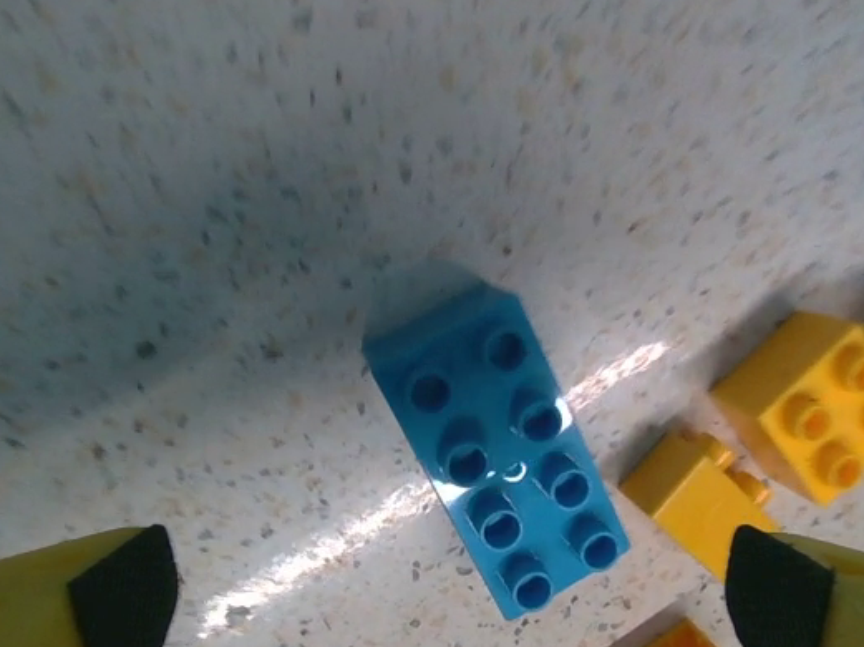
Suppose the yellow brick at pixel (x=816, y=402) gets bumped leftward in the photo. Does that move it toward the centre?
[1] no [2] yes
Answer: [2]
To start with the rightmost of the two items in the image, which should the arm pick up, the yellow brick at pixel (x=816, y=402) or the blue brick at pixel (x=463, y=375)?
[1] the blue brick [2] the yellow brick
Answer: [2]
